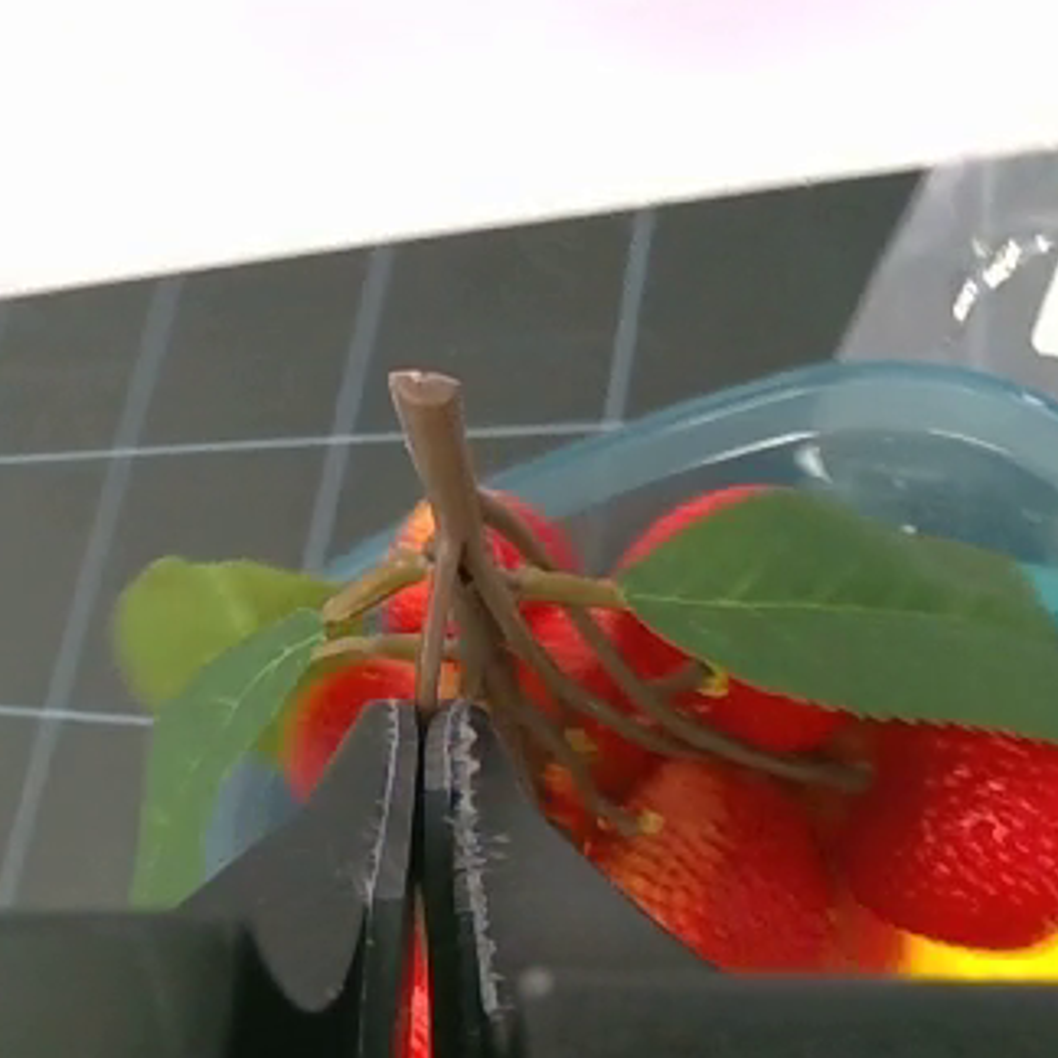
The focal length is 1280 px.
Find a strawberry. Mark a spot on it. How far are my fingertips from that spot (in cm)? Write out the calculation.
Where the fingertips would meet: pixel (421, 747), depth ≈ 14.9 cm
Strawberry: pixel (981, 840), depth ≈ 15.8 cm
Ahead = object depth − fingertip depth = 15.8 − 14.9 = 0.9 cm
Right of the fingertips ≈ 6.9 cm
Down from the fingertips ≈ 1.3 cm
Distance = √(ahead² + right² + down²) = √(0.9² + 6.9² + 1.3²) = 7.1 cm
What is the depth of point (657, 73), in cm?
41.4
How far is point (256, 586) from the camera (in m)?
0.181
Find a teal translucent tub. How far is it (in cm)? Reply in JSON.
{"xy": [785, 432], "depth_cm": 31.8}
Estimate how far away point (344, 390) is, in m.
0.472
